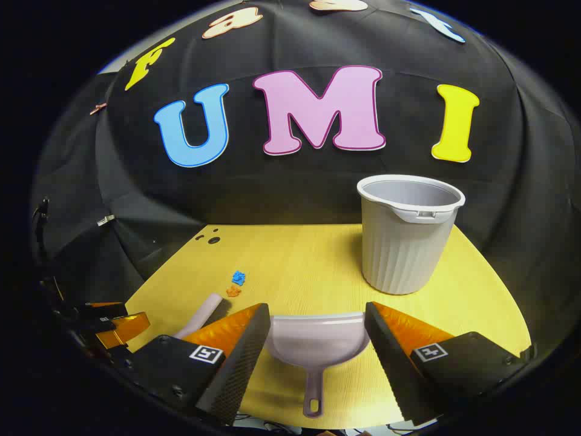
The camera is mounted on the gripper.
Quick one: how much further out is the spot at (x=301, y=155) than the spot at (x=429, y=270) in cm? Use a full sentence. The range offset of the spot at (x=301, y=155) beyond the spot at (x=429, y=270) is 25.3 cm.
Quick one: how much further out is the spot at (x=380, y=292) than the spot at (x=354, y=317) in cm? Use a full sentence. The range offset of the spot at (x=380, y=292) beyond the spot at (x=354, y=317) is 6.4 cm.
Quick one: how much further out is the spot at (x=233, y=326) than the spot at (x=388, y=344) in cm? Use a full sentence. The range offset of the spot at (x=233, y=326) beyond the spot at (x=388, y=344) is 2.9 cm.
Range to the spot at (x=403, y=327) in cm? Use a full sentence. The z-distance from the camera to the spot at (x=403, y=327) is 8.7 cm.
distance from the spot at (x=388, y=344) to the spot at (x=301, y=155) in cm? Use a full sentence. The Euclidean distance from the spot at (x=388, y=344) to the spot at (x=301, y=155) measures 57.0 cm.
Can you estimate how far the spot at (x=403, y=327) is from the spot at (x=429, y=270) in cm? Use a full sentence. The 3D distance between the spot at (x=429, y=270) and the spot at (x=403, y=327) comes to 31.3 cm.
Find the real distance, not the image one, between the spot at (x=233, y=326) and the spot at (x=354, y=317). [cm] Use a full sentence. The actual distance between the spot at (x=233, y=326) and the spot at (x=354, y=317) is close to 30.3 cm.
